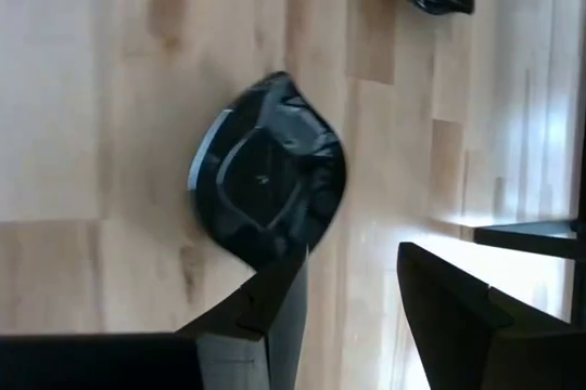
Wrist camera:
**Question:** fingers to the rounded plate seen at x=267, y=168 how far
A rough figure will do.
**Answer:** 10 cm

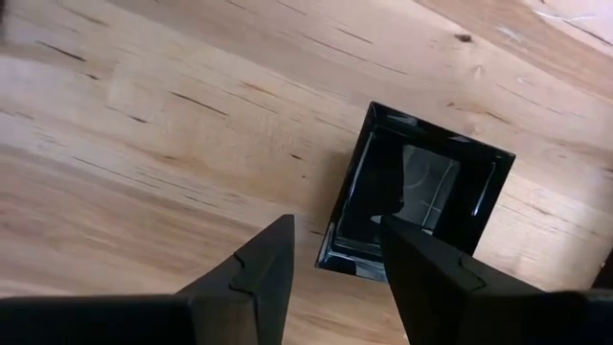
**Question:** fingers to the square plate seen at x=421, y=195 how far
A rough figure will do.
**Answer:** 4 cm

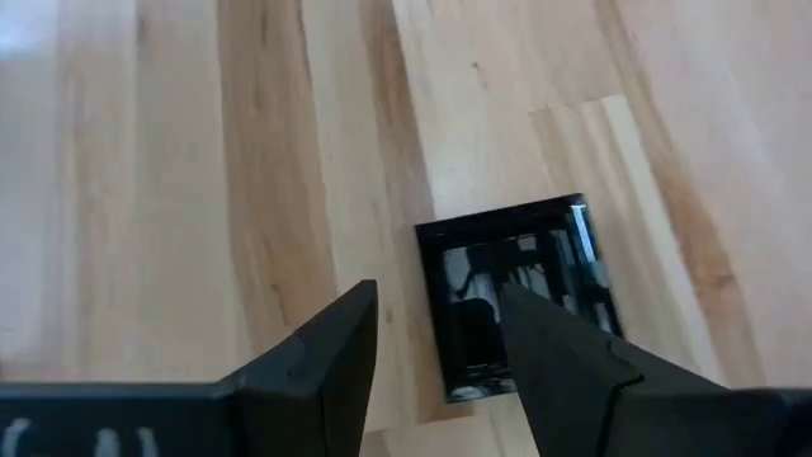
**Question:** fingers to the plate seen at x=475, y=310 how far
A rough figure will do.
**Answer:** 4 cm

